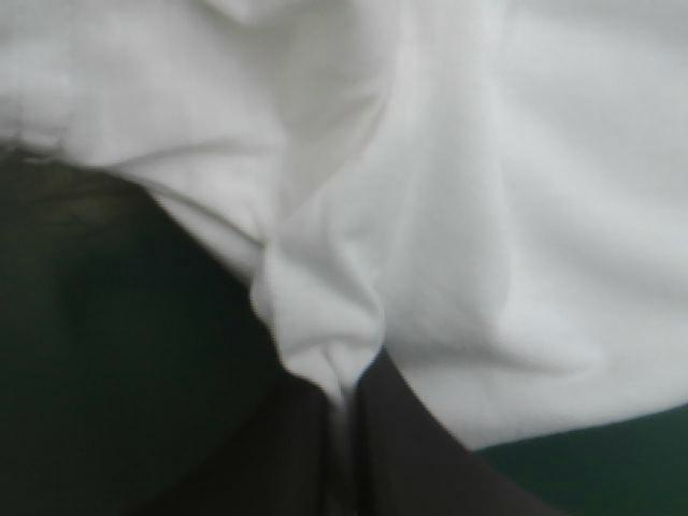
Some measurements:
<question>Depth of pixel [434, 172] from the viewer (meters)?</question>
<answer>Pixel [434, 172] is at a depth of 0.101 meters.</answer>
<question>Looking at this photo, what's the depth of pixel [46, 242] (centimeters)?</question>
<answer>Along the camera's viewing axis, pixel [46, 242] is 10.1 centimeters out.</answer>
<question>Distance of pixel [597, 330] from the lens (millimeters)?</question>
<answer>The estimated depth of pixel [597, 330] from the camera is 115 millimeters.</answer>
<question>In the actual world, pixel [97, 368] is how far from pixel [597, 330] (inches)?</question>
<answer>A straight line from pixel [97, 368] to pixel [597, 330] would be 4.1 inches long.</answer>
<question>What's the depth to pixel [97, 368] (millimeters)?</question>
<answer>Pixel [97, 368] is at a depth of 110 millimeters.</answer>
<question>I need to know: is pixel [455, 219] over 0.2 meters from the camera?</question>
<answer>no</answer>
